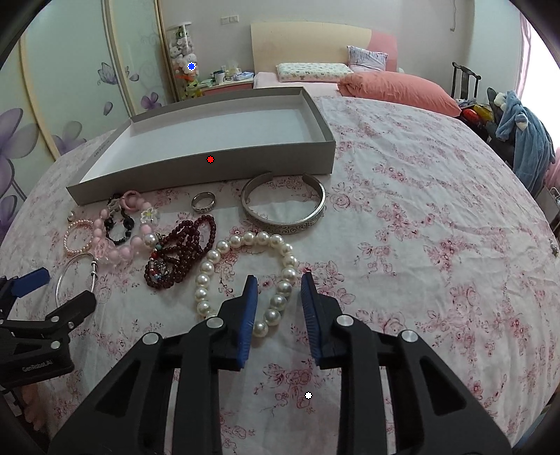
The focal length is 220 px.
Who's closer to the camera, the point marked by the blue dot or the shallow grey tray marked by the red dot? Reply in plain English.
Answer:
Between the point marked by the blue dot and the shallow grey tray marked by the red dot, the one more in the foreground is the shallow grey tray marked by the red dot.
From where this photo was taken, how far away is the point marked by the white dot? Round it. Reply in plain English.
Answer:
The photo places the point marked by the white dot at a depth of 9cm.
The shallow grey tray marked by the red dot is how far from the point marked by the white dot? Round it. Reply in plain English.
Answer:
A straight line from the point marked by the white dot to the shallow grey tray marked by the red dot would be 18cm long.
